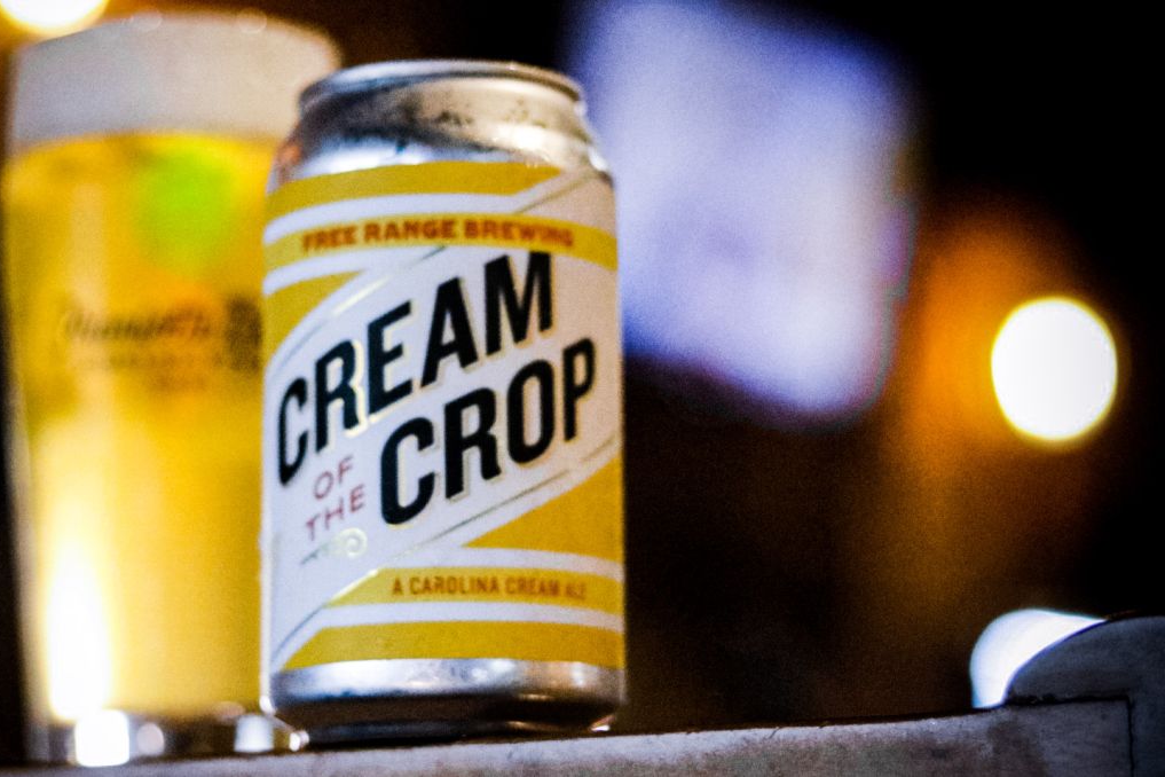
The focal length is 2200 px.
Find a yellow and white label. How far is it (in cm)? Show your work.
Pixel: (445, 418)
Edges: (441, 163), (445, 658)
Size in the image = sqrt((445 - 441)^2 + (658 - 163)^2) = 495 px
True size: about 9.2 cm
Distance from the camera = focal length * true size / size in the image = 2200 * 9.2 / 495 = 40.9 cm
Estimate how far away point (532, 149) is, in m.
0.419
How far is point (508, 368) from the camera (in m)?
0.409
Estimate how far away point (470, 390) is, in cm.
40.6
